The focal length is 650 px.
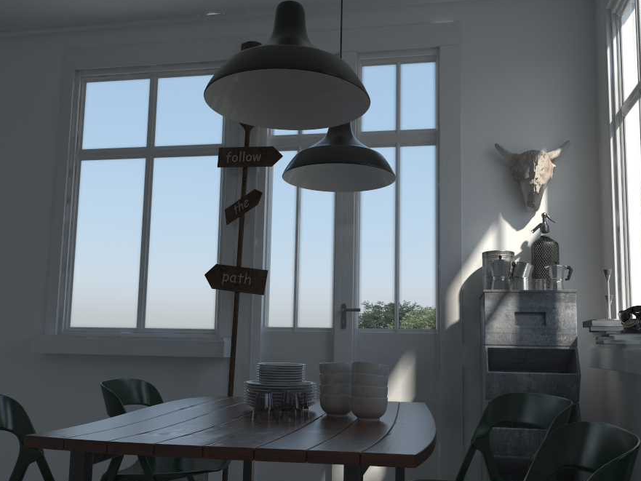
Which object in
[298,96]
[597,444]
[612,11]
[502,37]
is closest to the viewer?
[597,444]

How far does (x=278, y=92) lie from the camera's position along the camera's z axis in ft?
9.18

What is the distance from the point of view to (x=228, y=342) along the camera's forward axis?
14.8 ft

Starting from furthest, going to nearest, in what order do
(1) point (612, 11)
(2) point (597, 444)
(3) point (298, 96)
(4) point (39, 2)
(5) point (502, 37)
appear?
(4) point (39, 2) > (5) point (502, 37) > (1) point (612, 11) > (3) point (298, 96) > (2) point (597, 444)

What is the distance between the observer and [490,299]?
3653 mm

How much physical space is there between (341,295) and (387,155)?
3.49 feet

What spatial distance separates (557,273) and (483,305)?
485 millimetres

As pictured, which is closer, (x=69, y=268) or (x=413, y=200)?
(x=413, y=200)

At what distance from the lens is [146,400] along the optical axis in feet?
11.8

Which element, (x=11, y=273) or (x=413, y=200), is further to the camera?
(x=11, y=273)

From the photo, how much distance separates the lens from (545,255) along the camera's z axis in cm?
405

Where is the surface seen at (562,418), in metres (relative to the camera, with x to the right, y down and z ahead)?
(0.94, 0.69, 2.46)

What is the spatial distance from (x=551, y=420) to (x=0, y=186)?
4.46 meters

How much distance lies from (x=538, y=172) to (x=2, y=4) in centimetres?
409

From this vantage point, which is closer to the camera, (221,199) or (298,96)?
(298,96)

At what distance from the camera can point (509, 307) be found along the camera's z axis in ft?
11.9

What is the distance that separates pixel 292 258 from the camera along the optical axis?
15.3 feet

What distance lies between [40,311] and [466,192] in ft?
10.8

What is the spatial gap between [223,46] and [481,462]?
3509 mm

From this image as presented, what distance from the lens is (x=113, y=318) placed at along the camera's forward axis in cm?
487

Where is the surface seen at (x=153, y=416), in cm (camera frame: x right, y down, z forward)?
(-61, 65, 236)

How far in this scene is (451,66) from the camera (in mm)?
4571

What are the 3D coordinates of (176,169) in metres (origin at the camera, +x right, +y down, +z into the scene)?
(-1.10, -0.54, 4.96)
